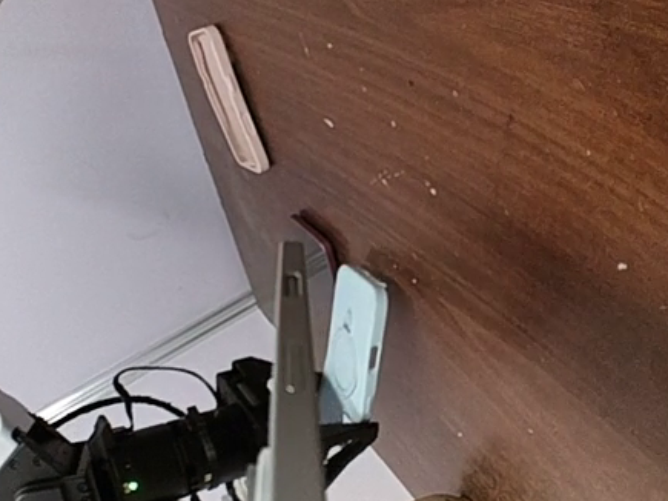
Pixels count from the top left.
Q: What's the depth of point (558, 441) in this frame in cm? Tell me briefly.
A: The camera sees point (558, 441) at a depth of 28.4 cm.
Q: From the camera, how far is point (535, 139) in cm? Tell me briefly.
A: The distance between the lens and point (535, 139) is 20.3 cm.
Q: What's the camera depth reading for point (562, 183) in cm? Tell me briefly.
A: Relative to the camera, point (562, 183) sits at a depth of 20.1 cm.
